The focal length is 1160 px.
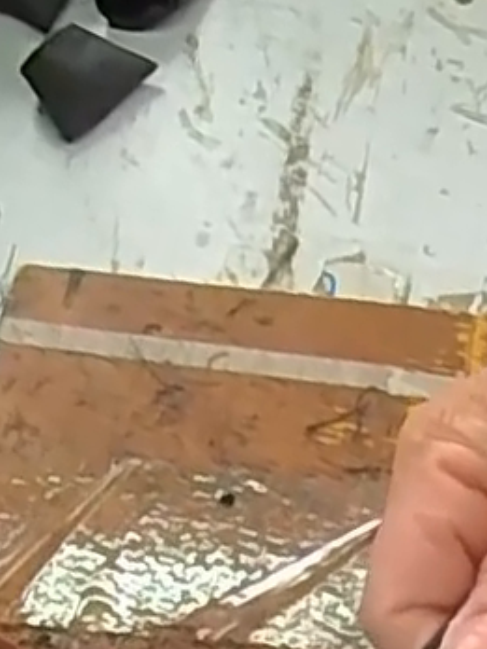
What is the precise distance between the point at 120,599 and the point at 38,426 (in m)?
0.065

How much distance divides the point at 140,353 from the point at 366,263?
0.088 meters

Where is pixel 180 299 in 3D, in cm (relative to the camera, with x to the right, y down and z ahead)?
(-2.2, -0.9, 40.8)

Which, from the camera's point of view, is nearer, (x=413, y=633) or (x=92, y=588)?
(x=413, y=633)

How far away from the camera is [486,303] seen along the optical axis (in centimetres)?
41.1

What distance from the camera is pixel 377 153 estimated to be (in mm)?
438

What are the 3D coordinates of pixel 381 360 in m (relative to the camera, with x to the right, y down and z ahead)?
(0.047, 0.012, 0.391)

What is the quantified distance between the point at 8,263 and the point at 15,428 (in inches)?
2.68

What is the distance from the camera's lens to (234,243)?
0.429 metres

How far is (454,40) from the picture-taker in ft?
1.516

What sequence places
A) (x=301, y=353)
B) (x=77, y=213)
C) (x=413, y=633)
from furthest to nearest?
(x=77, y=213) → (x=301, y=353) → (x=413, y=633)

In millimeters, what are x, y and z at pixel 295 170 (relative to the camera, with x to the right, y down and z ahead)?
(20, -59, 440)

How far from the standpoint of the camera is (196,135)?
1.486ft

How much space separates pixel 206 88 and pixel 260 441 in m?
0.155

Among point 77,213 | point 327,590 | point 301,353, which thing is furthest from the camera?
point 77,213

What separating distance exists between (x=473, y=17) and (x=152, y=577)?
260 mm

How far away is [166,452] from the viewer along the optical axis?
1.257ft

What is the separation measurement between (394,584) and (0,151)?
0.280m

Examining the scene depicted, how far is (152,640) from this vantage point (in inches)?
14.02

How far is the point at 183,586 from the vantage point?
0.362m

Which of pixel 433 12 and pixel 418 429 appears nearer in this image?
pixel 418 429

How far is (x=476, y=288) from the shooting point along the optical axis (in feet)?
1.356

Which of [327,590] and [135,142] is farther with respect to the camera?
[135,142]
